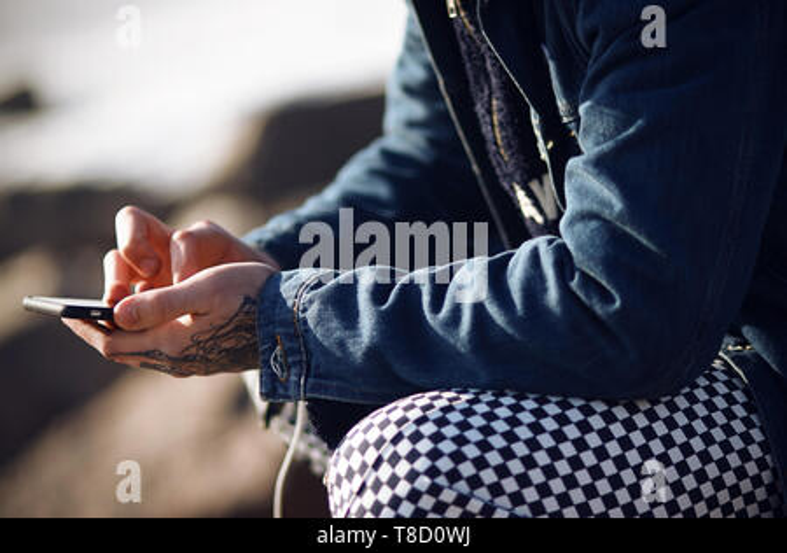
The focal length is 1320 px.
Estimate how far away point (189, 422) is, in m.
1.920
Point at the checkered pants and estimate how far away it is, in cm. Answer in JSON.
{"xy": [560, 457], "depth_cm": 99.9}
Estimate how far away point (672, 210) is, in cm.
97.3
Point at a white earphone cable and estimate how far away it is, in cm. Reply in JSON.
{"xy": [289, 459], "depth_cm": 131.5}
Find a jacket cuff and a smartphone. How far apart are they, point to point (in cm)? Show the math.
Jacket cuff: pixel (284, 335), depth: about 107.9 cm
Smartphone: pixel (69, 308), depth: about 109.1 cm
Gap in the image plane: about 18.0 cm
Depth gap = 109.1 - 107.9 = 1.2 cm
Distance = sqrt(gap in the image plane^2 + depth gap^2) = sqrt(18.0^2 + 1.2^2) = 18.0 cm
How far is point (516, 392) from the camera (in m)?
1.033
